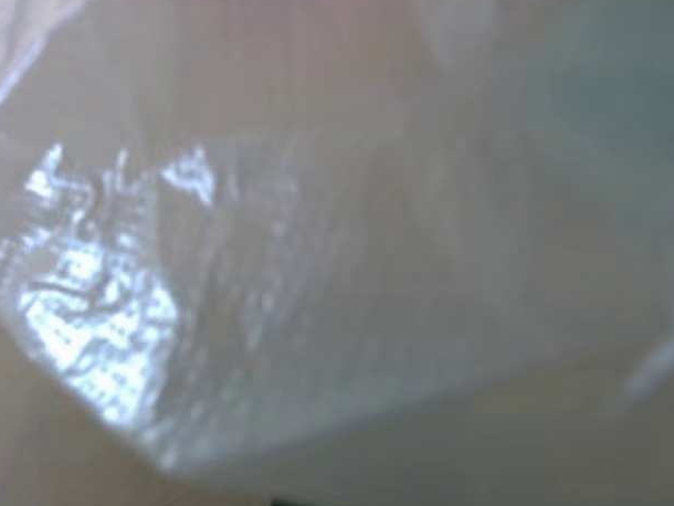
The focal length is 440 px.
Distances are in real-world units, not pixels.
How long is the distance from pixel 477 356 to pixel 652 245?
0.07 m

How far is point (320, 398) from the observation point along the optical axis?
111 mm

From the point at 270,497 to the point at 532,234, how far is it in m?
0.12

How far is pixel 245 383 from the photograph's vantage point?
0.12 metres

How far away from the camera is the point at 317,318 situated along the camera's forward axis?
132 mm

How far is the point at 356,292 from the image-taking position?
13.2 centimetres

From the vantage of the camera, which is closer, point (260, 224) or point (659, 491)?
point (659, 491)

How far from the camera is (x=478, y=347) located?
12.6 centimetres

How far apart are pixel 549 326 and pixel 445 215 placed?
0.160 feet

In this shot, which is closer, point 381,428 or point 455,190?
point 381,428

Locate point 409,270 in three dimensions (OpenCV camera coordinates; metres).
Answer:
(0.023, 0.006, 0.141)

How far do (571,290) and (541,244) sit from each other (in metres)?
0.02

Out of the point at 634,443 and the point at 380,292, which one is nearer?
the point at 634,443

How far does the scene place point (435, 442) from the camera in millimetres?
102

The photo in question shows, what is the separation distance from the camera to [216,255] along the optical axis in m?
0.15

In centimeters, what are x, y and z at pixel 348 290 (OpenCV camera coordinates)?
(0.4, 1.2, 13.4)

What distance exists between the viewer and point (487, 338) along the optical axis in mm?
128

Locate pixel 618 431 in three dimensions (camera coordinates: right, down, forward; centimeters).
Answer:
(6.0, 3.8, 9.2)

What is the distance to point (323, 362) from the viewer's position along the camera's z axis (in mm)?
120

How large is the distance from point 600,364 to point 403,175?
3.28 inches

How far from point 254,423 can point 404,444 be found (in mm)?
38
